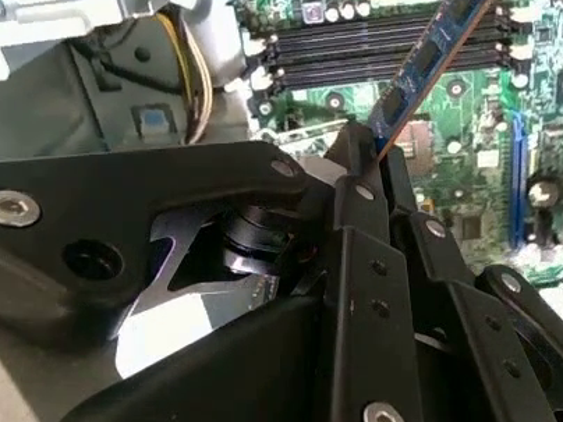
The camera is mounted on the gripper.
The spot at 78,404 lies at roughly 6.2 cm from the camera.
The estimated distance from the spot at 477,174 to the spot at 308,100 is 12.3 cm.
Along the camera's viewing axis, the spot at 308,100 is 33.9 cm out.
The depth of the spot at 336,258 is 9.1 cm.
